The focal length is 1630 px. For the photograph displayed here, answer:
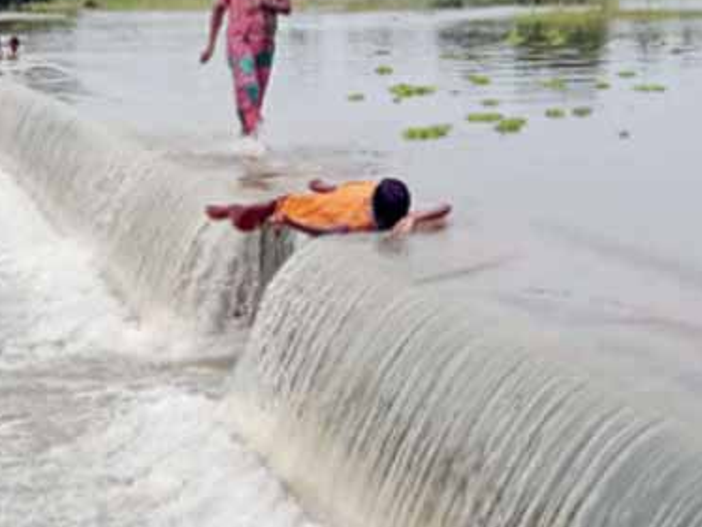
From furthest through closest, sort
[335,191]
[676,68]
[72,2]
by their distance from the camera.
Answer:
[72,2]
[676,68]
[335,191]

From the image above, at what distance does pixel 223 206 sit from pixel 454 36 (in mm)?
28667

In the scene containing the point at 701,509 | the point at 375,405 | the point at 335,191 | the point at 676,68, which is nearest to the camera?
the point at 701,509

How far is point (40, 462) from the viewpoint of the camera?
708 centimetres

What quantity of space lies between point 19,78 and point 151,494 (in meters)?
16.3

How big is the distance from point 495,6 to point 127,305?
52158mm

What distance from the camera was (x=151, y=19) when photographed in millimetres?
57039

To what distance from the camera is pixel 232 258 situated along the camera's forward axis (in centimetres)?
913

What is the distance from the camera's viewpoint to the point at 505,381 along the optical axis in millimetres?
5600

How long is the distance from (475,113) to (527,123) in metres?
1.21

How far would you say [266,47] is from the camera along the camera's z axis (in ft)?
39.6

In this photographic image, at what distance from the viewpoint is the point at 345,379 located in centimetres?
659

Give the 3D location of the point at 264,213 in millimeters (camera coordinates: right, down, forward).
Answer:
(-467, -269, 8787)

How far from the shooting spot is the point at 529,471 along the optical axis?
5.06 m

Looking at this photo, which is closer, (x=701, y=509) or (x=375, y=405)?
(x=701, y=509)

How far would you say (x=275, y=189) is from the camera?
10298mm

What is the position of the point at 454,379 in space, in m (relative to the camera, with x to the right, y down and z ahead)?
(0.37, 0.42, 5.86)

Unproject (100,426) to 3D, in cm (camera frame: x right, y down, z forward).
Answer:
(-119, 77, 763)

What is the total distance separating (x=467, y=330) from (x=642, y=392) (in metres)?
1.07

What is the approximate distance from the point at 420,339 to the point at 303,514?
847 millimetres

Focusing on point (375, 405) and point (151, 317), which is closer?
point (375, 405)

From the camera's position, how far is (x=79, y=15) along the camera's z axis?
59789 millimetres
